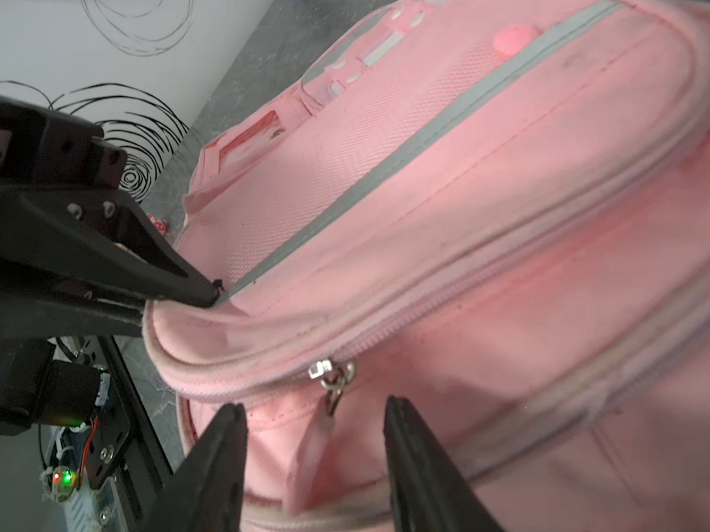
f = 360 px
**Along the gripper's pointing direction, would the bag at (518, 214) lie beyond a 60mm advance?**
no

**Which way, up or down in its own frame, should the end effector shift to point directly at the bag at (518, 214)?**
up

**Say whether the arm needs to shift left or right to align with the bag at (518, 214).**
right

